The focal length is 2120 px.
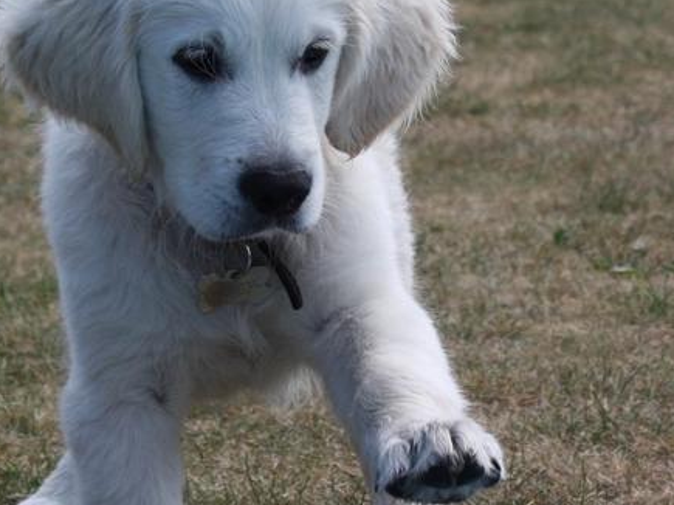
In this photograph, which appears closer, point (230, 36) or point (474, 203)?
point (230, 36)

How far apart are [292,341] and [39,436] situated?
2.78ft

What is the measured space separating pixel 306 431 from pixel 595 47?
11.7 feet

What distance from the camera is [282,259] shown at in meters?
2.98

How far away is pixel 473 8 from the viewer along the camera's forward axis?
7898 millimetres

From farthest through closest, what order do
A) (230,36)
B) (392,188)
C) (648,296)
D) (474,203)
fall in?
1. (474,203)
2. (648,296)
3. (392,188)
4. (230,36)

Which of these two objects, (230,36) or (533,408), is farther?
(533,408)

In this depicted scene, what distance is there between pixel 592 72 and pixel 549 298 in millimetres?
2403

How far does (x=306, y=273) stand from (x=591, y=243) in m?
1.88

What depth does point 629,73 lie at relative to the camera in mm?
6680

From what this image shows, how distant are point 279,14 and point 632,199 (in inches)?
95.8

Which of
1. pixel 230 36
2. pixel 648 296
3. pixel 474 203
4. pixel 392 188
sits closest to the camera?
pixel 230 36

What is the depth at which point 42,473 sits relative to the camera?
11.7 feet

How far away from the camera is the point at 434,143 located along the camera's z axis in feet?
19.0

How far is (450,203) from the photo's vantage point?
5189mm

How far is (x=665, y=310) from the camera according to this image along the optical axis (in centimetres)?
426

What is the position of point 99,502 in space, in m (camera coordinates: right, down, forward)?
(-0.32, 0.33, 2.84)

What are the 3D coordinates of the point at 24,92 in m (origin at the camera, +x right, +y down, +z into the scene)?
(-0.46, -0.24, 3.12)

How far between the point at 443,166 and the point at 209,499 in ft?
7.54

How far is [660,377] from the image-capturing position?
385 centimetres

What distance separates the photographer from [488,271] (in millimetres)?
4575

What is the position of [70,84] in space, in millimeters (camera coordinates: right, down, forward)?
(-381, -240, 3007)
